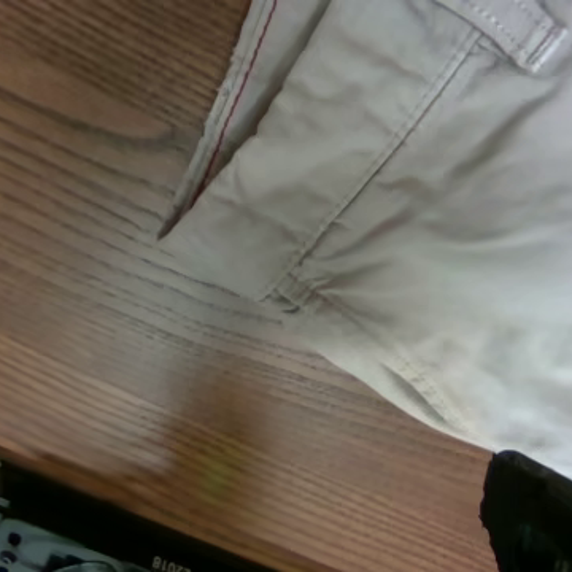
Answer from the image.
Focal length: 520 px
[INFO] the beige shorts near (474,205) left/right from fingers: 3 inches to the right.
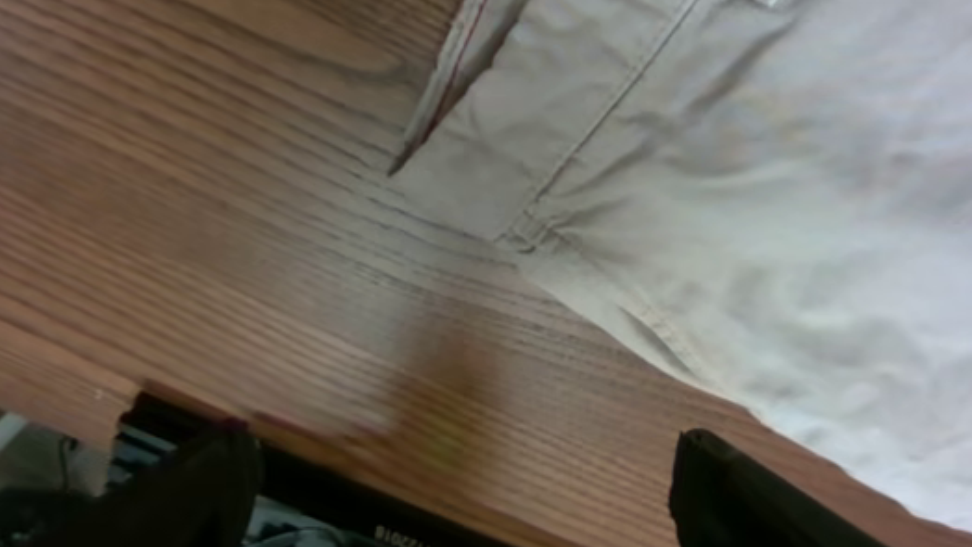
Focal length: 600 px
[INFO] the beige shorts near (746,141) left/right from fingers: 4 inches to the right.
